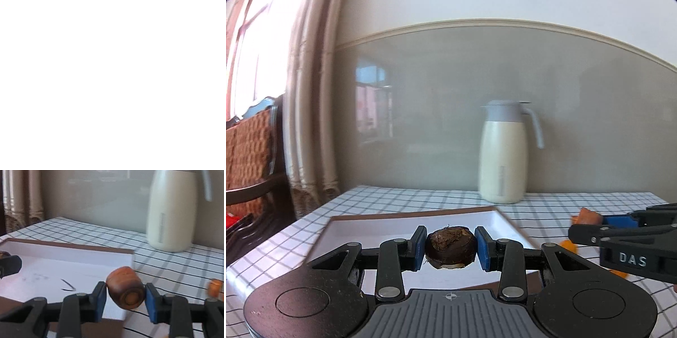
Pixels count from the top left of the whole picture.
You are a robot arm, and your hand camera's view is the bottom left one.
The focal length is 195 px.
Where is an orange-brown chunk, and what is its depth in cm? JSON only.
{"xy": [126, 291], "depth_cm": 13.1}
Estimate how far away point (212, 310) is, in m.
0.08
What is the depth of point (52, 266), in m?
0.41
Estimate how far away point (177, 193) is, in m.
0.46
